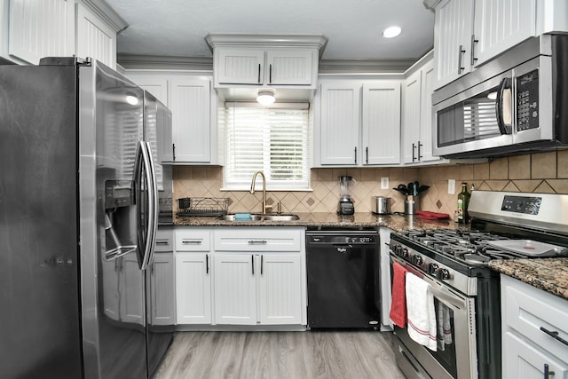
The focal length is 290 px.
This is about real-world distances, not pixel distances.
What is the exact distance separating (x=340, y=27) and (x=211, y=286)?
7.79 feet

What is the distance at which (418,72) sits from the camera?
2475mm

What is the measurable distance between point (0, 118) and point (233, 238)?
1.56 metres

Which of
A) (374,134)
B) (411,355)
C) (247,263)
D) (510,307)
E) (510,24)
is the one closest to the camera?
(510,307)

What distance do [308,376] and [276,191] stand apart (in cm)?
172

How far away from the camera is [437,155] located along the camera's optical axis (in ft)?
6.39

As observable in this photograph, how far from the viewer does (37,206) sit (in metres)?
1.27

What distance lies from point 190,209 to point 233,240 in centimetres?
84

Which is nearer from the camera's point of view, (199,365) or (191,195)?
(199,365)

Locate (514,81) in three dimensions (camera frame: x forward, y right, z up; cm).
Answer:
(134, 107, 50)

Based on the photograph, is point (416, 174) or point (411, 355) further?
point (416, 174)

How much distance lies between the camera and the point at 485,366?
1202mm

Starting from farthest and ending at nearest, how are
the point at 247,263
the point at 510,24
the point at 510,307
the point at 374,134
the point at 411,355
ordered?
1. the point at 374,134
2. the point at 247,263
3. the point at 411,355
4. the point at 510,24
5. the point at 510,307

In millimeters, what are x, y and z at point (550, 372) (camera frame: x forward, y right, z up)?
(938, 866, -593)

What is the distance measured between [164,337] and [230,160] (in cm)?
176

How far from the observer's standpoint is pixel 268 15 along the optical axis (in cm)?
221

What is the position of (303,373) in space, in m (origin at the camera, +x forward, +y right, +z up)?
(1.92, 0.13, -1.22)

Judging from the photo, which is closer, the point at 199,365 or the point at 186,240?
the point at 199,365

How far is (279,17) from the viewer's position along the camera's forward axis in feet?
7.34

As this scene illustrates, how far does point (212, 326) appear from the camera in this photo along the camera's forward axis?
2.43m

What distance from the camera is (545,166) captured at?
1.66 meters

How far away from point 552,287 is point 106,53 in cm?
280

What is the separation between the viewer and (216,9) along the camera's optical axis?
213 centimetres
